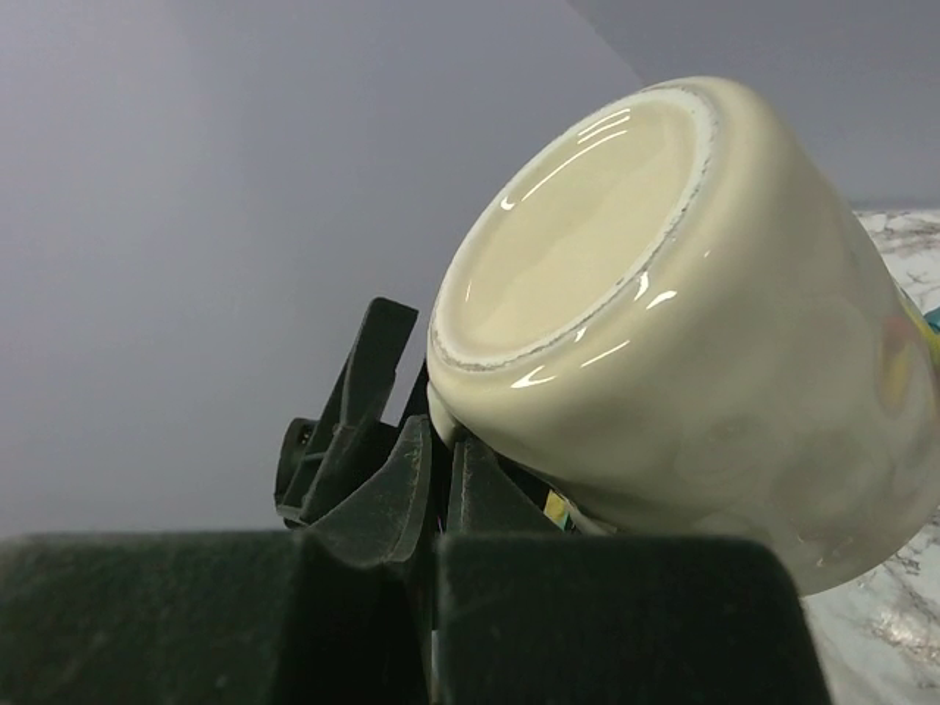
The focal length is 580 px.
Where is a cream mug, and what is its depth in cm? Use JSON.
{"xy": [673, 326], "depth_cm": 9.0}
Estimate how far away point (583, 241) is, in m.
0.11
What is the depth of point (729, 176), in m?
0.09
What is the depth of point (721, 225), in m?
0.09
